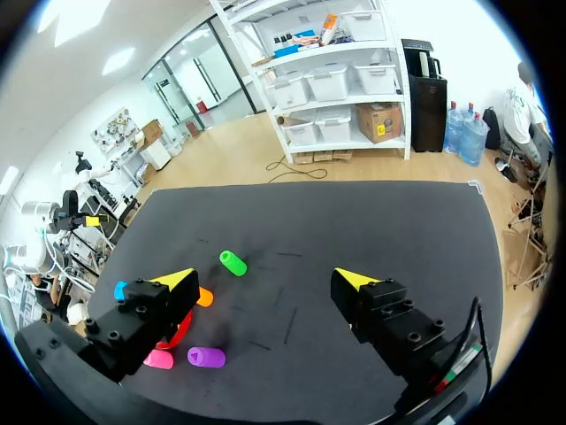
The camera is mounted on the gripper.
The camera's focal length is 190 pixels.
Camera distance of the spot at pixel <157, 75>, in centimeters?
The camera is 275.4 centimeters from the spot at pixel <157, 75>.

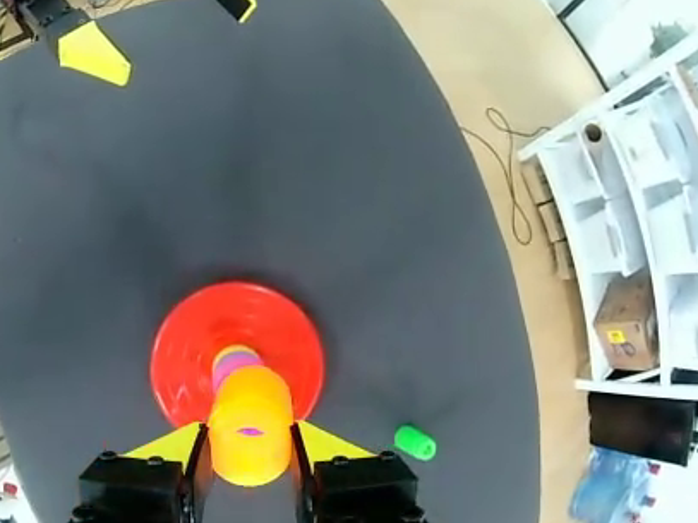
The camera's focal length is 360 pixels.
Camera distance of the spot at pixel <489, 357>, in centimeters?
The camera is 43.8 centimeters from the spot at pixel <489, 357>.

